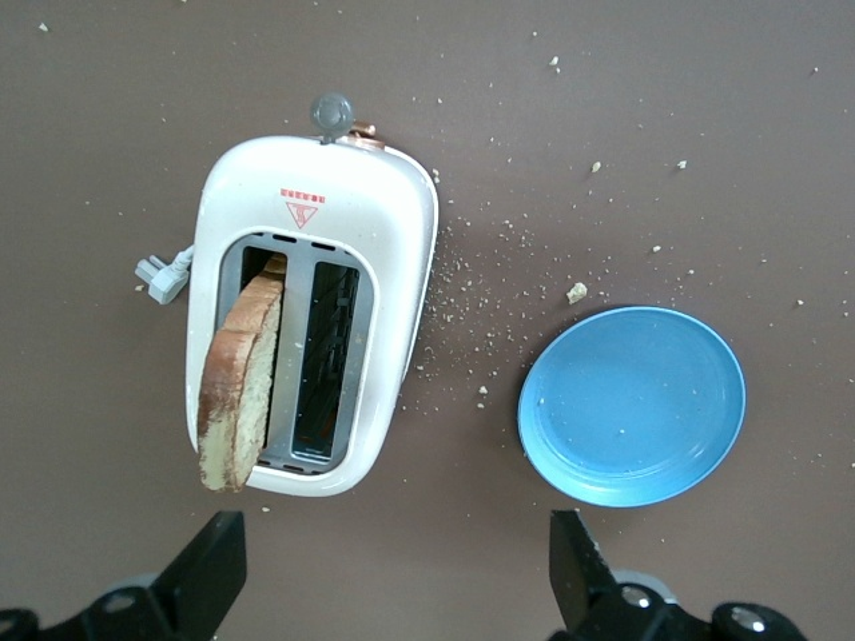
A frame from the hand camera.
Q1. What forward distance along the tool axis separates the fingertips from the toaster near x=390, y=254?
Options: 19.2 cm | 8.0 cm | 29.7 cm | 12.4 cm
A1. 12.4 cm

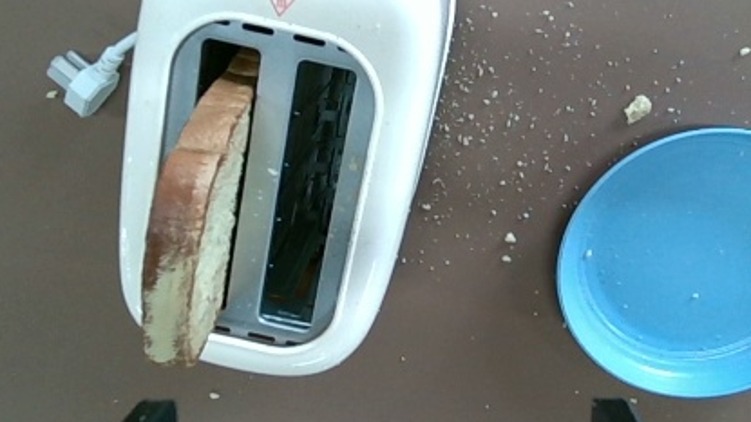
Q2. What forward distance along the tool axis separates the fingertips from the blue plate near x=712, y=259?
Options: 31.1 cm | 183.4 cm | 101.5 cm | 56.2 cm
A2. 31.1 cm

